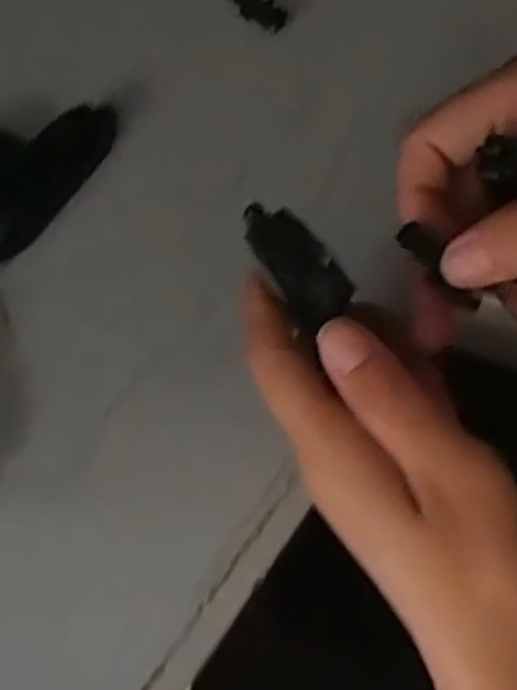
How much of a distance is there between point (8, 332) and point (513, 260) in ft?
0.63

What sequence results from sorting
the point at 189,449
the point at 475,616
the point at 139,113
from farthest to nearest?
the point at 139,113
the point at 189,449
the point at 475,616

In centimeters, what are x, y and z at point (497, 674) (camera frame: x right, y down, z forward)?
(6.4, 8.9, 22.7)

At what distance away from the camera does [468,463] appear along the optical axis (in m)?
0.23

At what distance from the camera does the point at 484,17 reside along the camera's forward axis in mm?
356

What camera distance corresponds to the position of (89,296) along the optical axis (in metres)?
0.34

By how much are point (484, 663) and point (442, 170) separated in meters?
0.14

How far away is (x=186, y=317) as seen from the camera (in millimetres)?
335

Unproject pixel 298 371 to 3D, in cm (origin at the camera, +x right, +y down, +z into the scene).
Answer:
(1.2, 0.8, 25.8)

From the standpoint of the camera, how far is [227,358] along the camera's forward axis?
1.083ft

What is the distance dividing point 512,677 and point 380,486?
0.203 feet

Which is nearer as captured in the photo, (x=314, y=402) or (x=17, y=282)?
(x=314, y=402)

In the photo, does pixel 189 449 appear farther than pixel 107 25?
No

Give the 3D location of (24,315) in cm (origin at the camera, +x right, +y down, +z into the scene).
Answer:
(-8.7, -1.1, 33.4)

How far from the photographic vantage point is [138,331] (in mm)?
334

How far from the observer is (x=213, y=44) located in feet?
1.19

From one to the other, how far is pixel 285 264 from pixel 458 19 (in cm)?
16.3

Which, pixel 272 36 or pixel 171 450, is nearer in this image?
pixel 171 450

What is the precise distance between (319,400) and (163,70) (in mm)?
178

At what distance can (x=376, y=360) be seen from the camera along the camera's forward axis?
0.792 ft

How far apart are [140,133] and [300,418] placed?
0.16m

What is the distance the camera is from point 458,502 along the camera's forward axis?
0.23 m

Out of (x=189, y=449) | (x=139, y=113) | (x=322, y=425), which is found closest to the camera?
(x=322, y=425)
